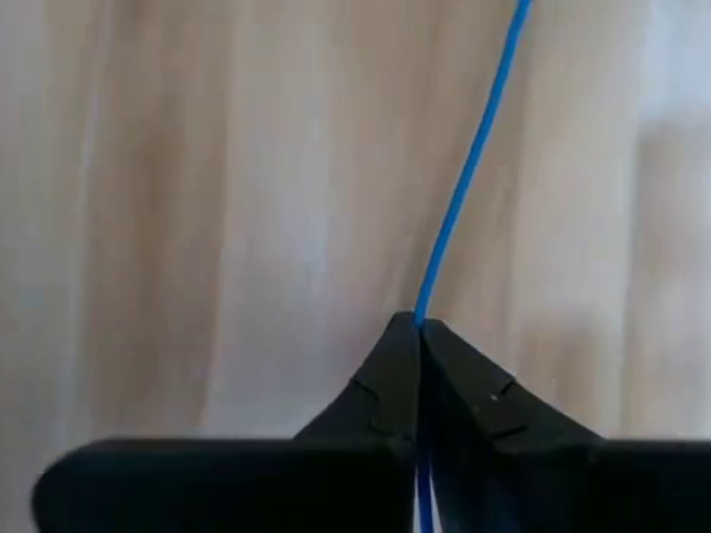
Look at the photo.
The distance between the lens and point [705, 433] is 14.9 cm.
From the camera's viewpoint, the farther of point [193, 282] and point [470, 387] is point [193, 282].
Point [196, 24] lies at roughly 9.2 cm from the camera.
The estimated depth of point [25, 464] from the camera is 9.0 cm.
